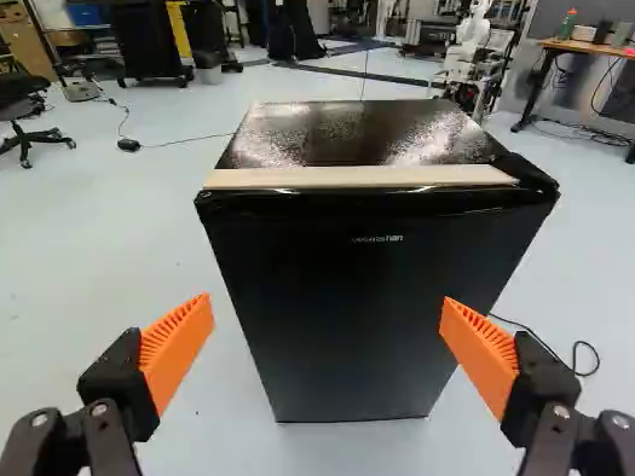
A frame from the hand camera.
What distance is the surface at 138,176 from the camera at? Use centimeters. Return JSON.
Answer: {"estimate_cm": 213.5}
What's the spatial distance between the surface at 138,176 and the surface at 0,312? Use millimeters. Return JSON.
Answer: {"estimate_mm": 1173}
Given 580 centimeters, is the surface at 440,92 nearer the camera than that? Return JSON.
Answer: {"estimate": true}
